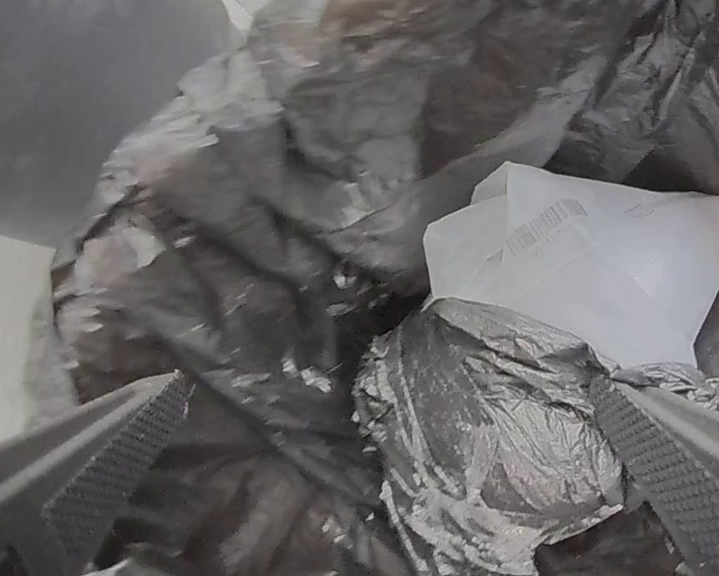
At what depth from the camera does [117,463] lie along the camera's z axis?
0.077 m

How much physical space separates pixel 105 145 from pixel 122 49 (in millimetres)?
68

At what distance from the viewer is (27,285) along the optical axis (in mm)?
514

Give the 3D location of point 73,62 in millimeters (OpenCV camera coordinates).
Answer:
(-182, -128, 214)

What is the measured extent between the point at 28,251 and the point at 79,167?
0.371m

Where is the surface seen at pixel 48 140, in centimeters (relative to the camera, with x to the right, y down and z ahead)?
(-20.5, -8.3, 23.4)

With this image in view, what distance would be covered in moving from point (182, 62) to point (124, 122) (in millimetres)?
66

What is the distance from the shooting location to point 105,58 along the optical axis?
22.9 cm

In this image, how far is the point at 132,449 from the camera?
0.083 meters

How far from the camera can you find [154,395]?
0.298ft

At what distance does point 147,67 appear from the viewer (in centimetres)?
25.9

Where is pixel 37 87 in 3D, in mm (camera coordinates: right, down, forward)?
(-198, -107, 205)

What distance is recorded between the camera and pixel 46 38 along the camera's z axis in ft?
0.631

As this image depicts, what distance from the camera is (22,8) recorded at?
17.2cm

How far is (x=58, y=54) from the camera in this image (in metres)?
0.203
